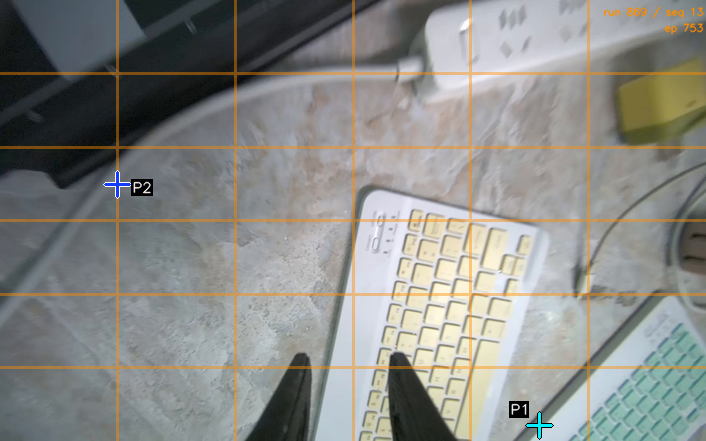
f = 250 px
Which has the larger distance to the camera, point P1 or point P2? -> Point P1.
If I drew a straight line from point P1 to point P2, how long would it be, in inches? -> 14.8 inches.
